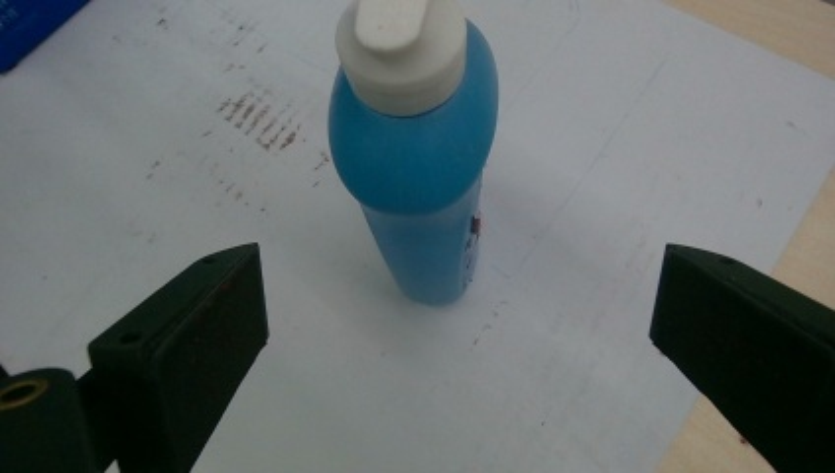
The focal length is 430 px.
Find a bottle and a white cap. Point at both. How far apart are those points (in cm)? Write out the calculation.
Bottle: pixel (416, 85), depth ≈ 10.0 cm
White cap: pixel (400, 36), depth ≈ 9.2 cm
Gap across the image ≈ 0.9 cm
Depth gap = 10.0 − 9.2 = 0.8 cm
Total distance = √(gap across the image² + depth gap²) = √(0.9² + 0.8²) = 1.2 cm
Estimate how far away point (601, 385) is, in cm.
24.6
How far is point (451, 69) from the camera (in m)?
0.104
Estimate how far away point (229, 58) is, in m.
0.352
